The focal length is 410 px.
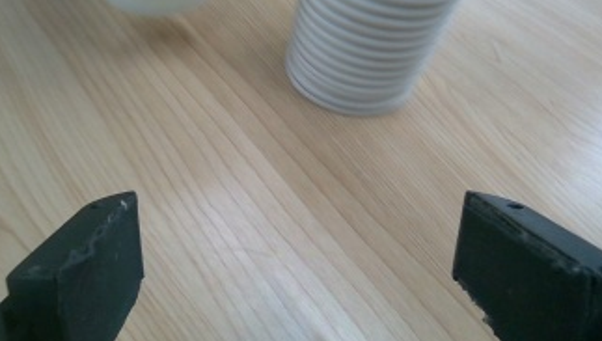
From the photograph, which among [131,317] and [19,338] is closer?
[19,338]

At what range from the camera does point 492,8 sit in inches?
12.09

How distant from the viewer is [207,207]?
0.168 meters

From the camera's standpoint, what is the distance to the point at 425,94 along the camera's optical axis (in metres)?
0.238

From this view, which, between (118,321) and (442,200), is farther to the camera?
(442,200)

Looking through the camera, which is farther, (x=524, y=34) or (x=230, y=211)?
(x=524, y=34)

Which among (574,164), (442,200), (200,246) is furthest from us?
(574,164)

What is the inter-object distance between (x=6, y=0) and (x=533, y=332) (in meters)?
0.290

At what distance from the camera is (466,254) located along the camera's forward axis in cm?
9.6

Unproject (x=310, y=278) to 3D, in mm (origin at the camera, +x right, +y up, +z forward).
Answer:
(3, -43, 158)

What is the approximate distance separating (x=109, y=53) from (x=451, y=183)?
0.621 ft

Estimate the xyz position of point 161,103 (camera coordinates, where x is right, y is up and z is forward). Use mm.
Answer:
(-70, 33, 197)

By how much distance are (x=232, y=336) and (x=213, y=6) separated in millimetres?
200

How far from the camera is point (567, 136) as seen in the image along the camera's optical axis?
0.237 meters

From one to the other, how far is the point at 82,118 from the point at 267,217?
0.329 ft

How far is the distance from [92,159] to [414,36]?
0.151m

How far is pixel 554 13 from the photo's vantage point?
316 mm

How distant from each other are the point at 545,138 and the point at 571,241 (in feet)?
0.591

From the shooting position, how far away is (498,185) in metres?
0.207

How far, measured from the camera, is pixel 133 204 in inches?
3.44

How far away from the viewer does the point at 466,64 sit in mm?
261

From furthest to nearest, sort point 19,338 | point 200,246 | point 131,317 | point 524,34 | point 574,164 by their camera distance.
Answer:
point 524,34 → point 574,164 → point 200,246 → point 131,317 → point 19,338

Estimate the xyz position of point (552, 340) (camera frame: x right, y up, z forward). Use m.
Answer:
(0.043, -0.029, 0.073)
